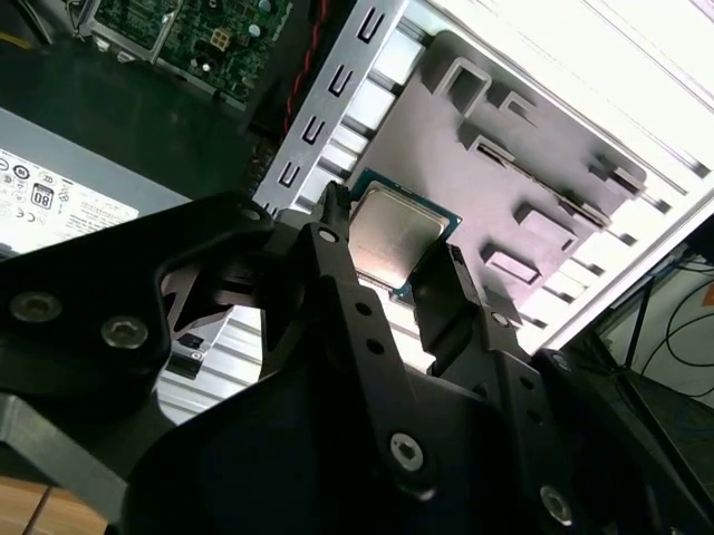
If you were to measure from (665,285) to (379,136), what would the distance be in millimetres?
1339

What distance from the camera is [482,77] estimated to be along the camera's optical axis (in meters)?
0.289

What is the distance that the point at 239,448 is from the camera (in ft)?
0.202

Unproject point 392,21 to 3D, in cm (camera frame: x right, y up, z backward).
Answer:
(1.3, 8.7, -15.6)

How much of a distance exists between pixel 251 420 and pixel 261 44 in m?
0.296

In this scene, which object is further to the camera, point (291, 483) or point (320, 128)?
point (320, 128)

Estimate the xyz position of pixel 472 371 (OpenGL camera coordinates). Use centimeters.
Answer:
(2.8, -2.6, -10.6)

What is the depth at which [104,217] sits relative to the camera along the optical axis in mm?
215

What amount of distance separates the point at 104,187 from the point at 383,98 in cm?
21.2

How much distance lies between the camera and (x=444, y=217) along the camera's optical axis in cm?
14.5

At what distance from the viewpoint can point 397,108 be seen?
13.24 inches

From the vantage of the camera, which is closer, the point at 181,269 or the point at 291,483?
the point at 291,483

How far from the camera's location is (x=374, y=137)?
34.9 centimetres

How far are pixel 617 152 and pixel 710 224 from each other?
3.126ft

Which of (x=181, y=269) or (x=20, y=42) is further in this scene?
(x=20, y=42)

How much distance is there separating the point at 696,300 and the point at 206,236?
1.664 metres

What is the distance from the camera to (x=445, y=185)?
0.371m

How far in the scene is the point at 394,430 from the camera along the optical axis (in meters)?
0.065

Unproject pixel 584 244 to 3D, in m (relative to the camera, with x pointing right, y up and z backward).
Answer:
(0.215, 0.019, -0.414)

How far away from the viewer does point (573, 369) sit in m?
0.114

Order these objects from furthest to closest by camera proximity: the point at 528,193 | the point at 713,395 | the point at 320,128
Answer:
the point at 713,395 > the point at 528,193 > the point at 320,128

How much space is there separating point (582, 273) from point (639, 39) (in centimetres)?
20.9

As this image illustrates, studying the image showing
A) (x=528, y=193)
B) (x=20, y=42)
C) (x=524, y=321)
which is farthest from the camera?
(x=524, y=321)
